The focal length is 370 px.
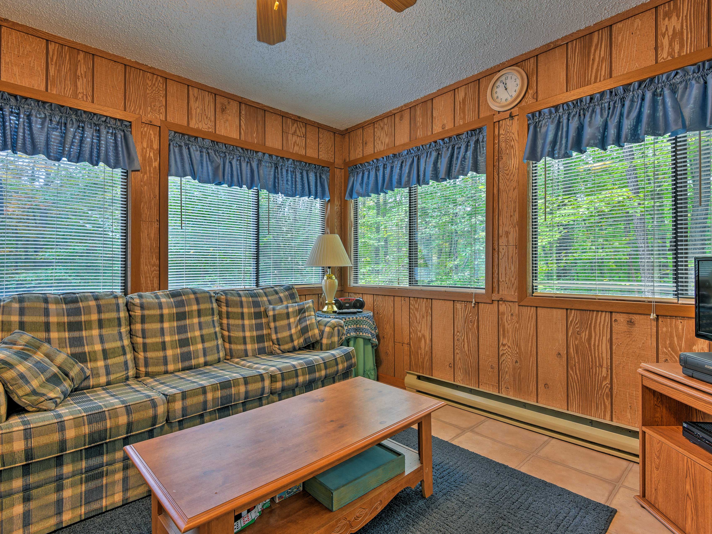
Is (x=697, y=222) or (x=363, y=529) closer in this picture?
(x=363, y=529)

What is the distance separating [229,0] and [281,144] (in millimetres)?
1574

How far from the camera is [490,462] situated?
219 centimetres

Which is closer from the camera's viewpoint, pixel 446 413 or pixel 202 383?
pixel 202 383

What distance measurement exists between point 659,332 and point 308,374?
2185 millimetres

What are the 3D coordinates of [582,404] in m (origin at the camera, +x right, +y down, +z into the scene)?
(1.51, 0.92, 2.48)

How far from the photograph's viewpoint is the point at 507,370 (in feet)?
9.30

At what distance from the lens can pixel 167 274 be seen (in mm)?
2964

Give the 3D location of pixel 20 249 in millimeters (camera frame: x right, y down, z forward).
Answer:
(-2185, -112, 2418)

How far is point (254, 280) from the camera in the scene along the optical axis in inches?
142

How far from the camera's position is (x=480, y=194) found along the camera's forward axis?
3.08 meters

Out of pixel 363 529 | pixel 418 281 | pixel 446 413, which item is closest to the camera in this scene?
pixel 363 529

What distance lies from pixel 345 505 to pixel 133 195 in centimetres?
259

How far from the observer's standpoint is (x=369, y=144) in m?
3.92

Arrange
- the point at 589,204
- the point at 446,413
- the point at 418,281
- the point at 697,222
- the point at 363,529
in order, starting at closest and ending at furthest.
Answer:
the point at 363,529, the point at 697,222, the point at 589,204, the point at 446,413, the point at 418,281

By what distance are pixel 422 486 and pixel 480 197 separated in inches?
86.1

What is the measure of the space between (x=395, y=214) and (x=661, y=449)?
2.67 metres

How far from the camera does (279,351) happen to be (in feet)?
9.58

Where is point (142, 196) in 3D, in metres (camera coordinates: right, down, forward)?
(-1.64, -0.54, 2.86)

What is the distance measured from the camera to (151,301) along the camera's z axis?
100 inches

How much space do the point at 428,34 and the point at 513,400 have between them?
268 centimetres

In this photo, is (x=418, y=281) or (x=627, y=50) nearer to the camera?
(x=627, y=50)

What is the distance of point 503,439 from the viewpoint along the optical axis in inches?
99.1
